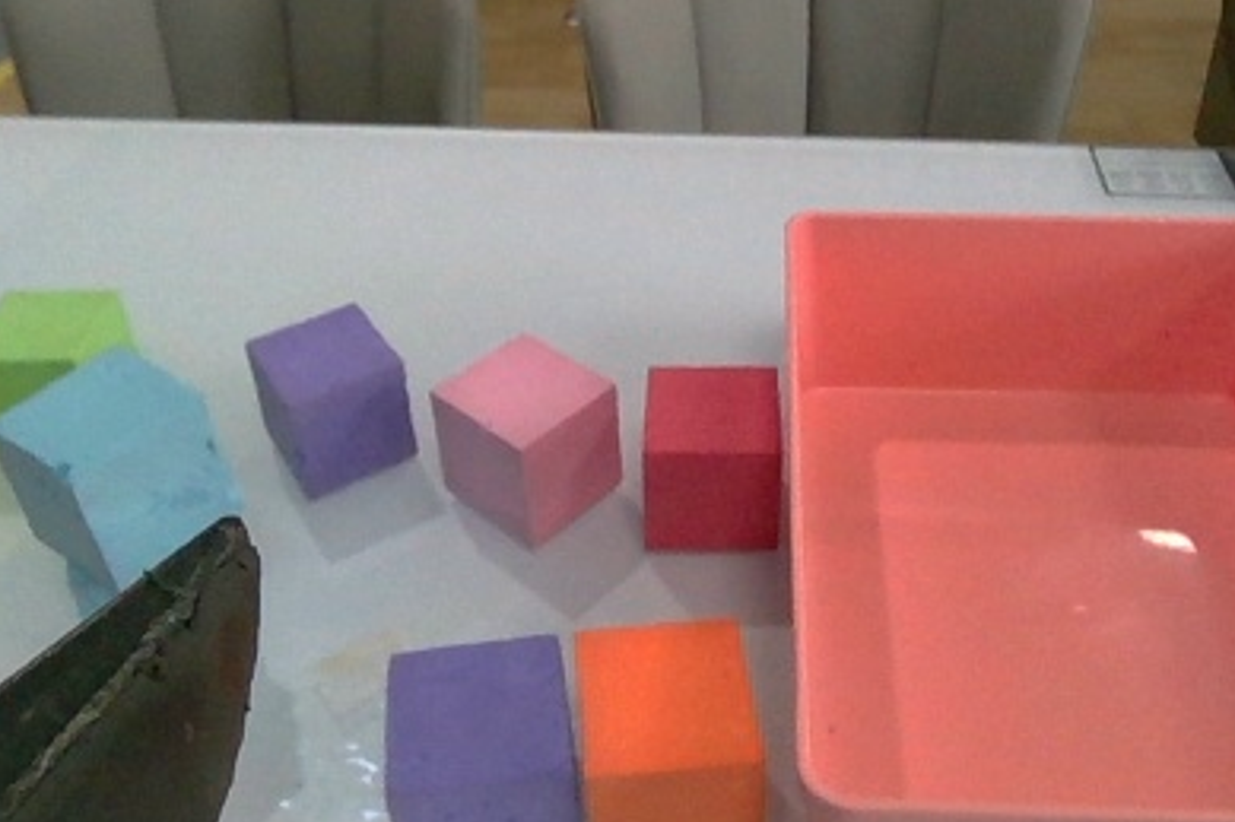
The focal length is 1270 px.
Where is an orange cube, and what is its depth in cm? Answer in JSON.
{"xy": [665, 696], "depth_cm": 43.0}
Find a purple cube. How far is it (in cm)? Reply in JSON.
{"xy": [480, 750], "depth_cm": 41.1}
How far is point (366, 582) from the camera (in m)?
0.560
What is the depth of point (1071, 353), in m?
0.643
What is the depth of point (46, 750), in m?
0.073
